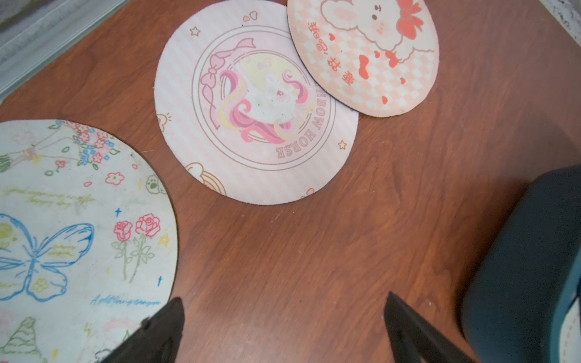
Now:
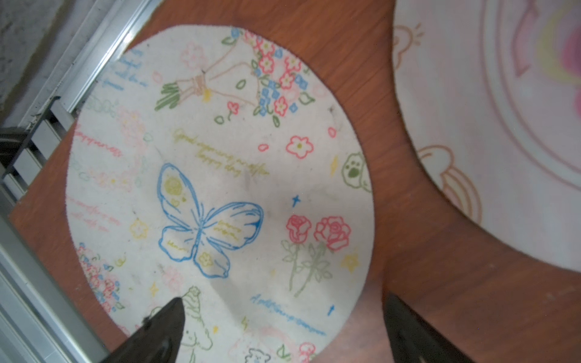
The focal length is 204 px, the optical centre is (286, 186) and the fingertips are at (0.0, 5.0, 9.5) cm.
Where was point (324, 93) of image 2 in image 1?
[125, 147]
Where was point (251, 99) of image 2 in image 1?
[74, 157]
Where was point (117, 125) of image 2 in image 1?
out of view
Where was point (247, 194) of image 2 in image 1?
[78, 218]
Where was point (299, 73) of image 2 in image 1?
[107, 139]
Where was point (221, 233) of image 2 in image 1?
[56, 255]
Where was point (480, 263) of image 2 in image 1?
[237, 215]
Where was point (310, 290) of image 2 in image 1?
[140, 272]
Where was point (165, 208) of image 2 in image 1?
out of view
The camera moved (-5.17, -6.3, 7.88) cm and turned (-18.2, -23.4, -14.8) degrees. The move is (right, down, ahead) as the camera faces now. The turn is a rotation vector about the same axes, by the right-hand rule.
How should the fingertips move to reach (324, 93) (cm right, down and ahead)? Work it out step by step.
Same point in image 1: (125, 147)
Lens distortion: small
With the camera's turn undone = (125, 147) rotated by (18.2, 23.4, 14.8) degrees = (241, 60)
Shift in x = 241 - 324 = -83 px
Pixels from centre = 241 - 286 = -45 px
Depth = (focal length * move right - pixels from centre * move ahead) / shift = (204 * (-5.17) - (-45) * 7.88) / (-83) = (-1054.68 - (-354.6)) / (-83) = -700.08 / (-83) = 8.4 cm
Right of the camera: about 1.6 cm
Down from the camera: about -3.6 cm
From the fingertips = (right, down, depth) - fingertips = (1.6, -3.6, 8.4) - (0.0, 5.0, 9.5) = (1.6, -8.6, -1.1) cm
Between the fingers? no
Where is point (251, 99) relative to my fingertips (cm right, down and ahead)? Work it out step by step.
Same point in image 1: (74, 157)
Lens distortion: small
With the camera's turn undone = (74, 157) rotated by (18.2, 23.4, 14.8) degrees = (205, 65)
Shift in x = 205 - 251 = -46 px
Pixels from centre = 205 - 286 = -81 px
Depth = (focal length * move right - pixels from centre * move ahead) / shift = (204 * (-5.17) - (-81) * 7.88) / (-46) = (-1054.68 - (-638.28)) / (-46) = -416.4 / (-46) = 9.1 cm
Right of the camera: about -1.5 cm
Down from the camera: about -3.6 cm
From the fingertips = (right, down, depth) - fingertips = (-1.5, -3.6, 9.1) - (0.0, 5.0, 9.5) = (-1.5, -8.6, -0.4) cm
Between the fingers? no
